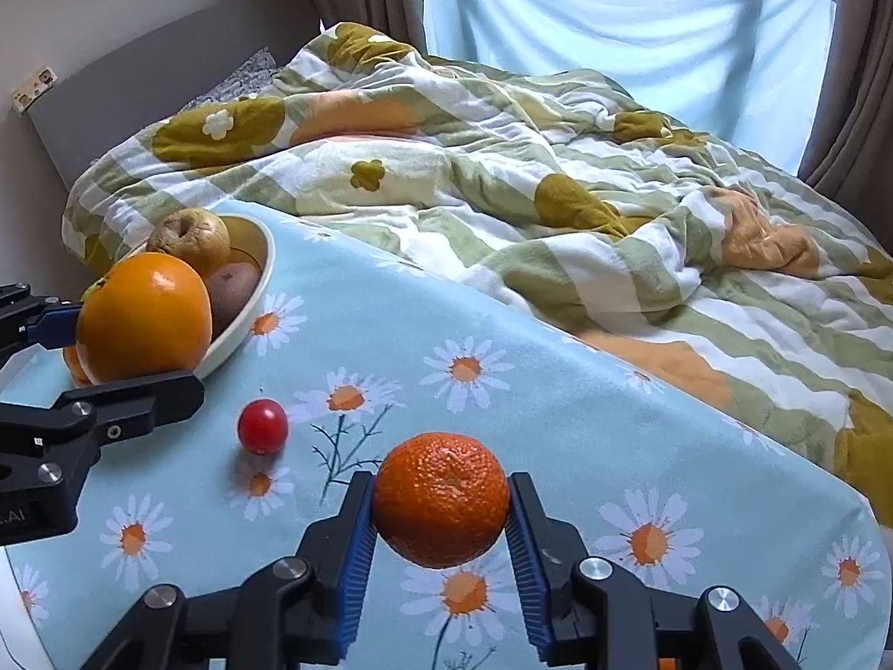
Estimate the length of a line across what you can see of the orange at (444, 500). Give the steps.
True size ≈ 3.4 cm
Edge pixels: (373, 492), (507, 508)
Apparent size = √((507 - 373)² + (508 - 492)²) = 135 px
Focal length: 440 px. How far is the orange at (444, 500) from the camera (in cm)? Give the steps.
Depth = focal length · true size / apparent size = 440 · 3.4 / 135 = 11.1 cm
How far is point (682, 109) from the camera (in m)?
0.986
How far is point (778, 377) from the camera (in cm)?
41.2
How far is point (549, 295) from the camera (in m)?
0.473
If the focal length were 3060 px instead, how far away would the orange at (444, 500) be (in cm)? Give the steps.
Depth = focal length · true size / apparent size = 3060 · 3.4 / 135 = 77.1 cm
